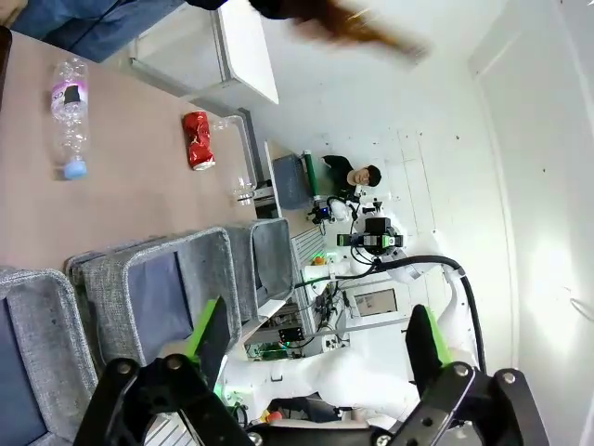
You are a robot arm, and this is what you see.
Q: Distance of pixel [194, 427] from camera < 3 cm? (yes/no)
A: No.
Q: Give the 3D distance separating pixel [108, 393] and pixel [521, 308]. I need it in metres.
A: ~3.991 m.
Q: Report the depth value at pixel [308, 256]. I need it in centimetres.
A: ~225.1 cm.
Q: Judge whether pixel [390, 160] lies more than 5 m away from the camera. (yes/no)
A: No.
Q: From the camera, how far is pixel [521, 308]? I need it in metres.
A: ~3.055 m.
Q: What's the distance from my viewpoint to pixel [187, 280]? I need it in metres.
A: ~0.604 m.
